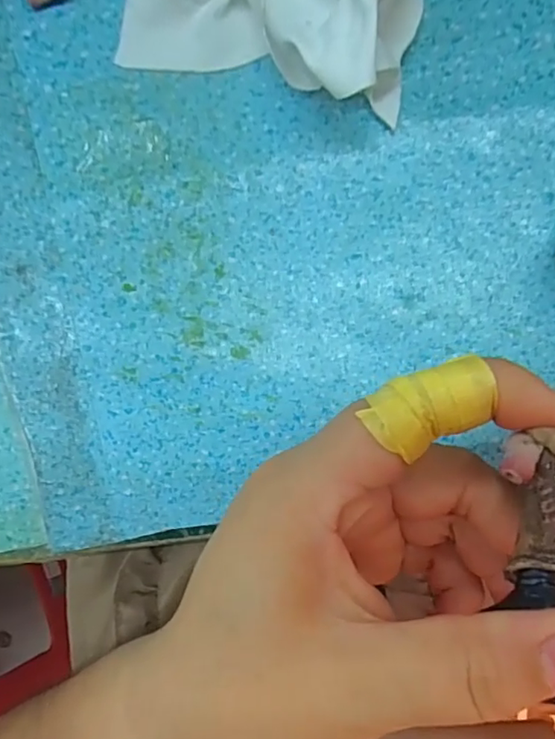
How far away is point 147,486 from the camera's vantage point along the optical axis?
8.75 inches

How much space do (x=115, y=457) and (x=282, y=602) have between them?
125 mm

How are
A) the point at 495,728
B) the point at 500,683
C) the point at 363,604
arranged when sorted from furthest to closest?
the point at 495,728 → the point at 363,604 → the point at 500,683

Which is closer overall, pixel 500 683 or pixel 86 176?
pixel 500 683

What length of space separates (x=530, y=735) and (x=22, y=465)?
8.91 inches

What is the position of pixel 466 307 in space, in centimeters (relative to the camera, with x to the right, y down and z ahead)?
(6.9, -2.2, 20.7)

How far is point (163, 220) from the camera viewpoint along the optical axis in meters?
0.223

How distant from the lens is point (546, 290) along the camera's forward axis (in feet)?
0.668

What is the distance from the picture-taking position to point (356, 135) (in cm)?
21.3

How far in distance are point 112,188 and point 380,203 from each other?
10.0 cm

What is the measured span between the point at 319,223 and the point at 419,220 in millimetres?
36

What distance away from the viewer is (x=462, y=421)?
12.5 centimetres

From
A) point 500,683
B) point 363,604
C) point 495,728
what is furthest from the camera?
point 495,728

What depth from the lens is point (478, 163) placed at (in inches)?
8.19

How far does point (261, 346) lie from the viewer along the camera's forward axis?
0.217 metres

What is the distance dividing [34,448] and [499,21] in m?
0.230

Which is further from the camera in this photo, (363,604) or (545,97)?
(545,97)

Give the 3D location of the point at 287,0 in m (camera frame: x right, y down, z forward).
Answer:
(0.004, -0.117, 0.198)

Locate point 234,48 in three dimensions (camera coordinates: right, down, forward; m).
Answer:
(-0.015, -0.113, 0.220)

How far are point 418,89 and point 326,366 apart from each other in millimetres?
102

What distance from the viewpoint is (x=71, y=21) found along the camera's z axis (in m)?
0.228

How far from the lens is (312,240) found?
0.216 meters
